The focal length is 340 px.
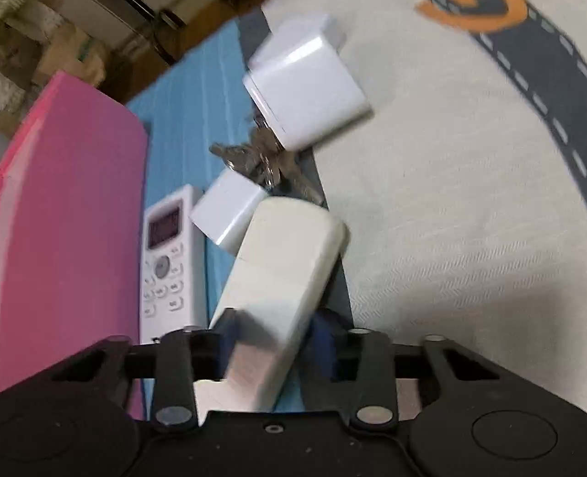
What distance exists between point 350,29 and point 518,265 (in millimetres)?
196

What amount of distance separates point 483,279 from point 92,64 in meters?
1.530

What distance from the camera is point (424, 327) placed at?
0.437 feet

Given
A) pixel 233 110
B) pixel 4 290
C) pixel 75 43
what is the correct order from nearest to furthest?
1. pixel 4 290
2. pixel 233 110
3. pixel 75 43

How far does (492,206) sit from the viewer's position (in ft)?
0.448

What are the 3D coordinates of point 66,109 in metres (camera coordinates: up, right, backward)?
(0.098, -0.167, -0.204)

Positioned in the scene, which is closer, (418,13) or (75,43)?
(418,13)

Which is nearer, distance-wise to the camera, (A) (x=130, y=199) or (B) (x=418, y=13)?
(B) (x=418, y=13)

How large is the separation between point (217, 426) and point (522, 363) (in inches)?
4.91

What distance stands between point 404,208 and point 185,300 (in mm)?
123

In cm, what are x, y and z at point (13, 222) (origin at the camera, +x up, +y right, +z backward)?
(1.0, -16.2, -15.2)

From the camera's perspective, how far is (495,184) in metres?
0.139

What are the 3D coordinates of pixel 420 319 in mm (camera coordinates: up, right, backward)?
(-33, 53, -135)

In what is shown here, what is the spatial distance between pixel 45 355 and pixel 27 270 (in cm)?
5.0

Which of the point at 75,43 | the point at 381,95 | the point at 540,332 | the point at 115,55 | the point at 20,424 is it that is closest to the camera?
the point at 20,424

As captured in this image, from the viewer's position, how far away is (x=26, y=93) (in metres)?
1.043

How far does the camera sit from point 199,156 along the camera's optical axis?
238 mm

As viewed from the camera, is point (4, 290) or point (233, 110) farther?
point (233, 110)

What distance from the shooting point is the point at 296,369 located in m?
0.145

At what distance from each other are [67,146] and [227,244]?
0.146m

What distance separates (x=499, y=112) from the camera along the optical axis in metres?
0.150

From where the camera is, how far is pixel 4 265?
141mm

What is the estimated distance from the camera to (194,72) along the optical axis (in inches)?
11.53
